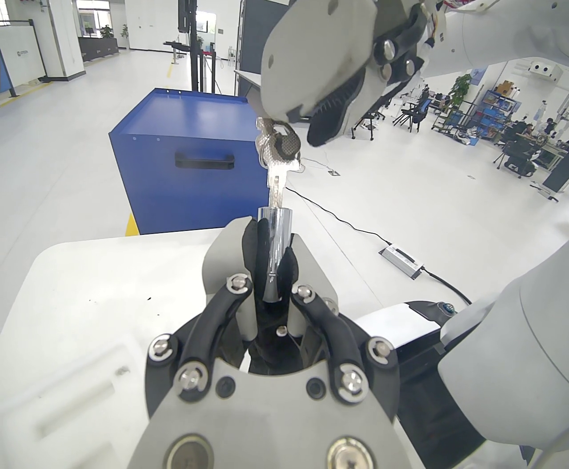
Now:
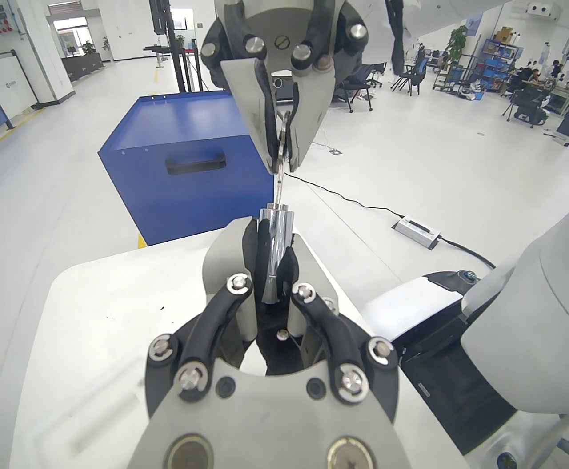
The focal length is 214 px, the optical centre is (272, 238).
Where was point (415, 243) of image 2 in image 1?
[399, 271]
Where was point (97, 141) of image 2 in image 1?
[101, 124]
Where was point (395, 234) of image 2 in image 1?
[382, 259]
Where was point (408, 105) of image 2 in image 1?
[407, 141]
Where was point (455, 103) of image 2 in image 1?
[451, 145]
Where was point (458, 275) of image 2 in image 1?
[438, 306]
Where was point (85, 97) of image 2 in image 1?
[95, 78]
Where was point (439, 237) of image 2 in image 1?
[422, 268]
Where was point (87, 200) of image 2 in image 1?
[80, 181]
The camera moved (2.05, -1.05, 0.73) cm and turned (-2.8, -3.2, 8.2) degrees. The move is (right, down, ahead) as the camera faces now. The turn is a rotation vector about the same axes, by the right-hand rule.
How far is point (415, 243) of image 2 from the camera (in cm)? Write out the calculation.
In image 1: (399, 271)
Lens distortion: small
With the camera's turn undone = (399, 271) rotated by (2.8, 3.2, -8.2) degrees = (418, 242)
Shift in x = 418 - 415 = 3 px, too small to triangulate
Depth by eye ≈ 142.2 cm
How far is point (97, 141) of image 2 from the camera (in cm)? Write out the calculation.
In image 1: (101, 124)
Lens distortion: too large to triangulate
Depth by eye ≈ 256.0 cm
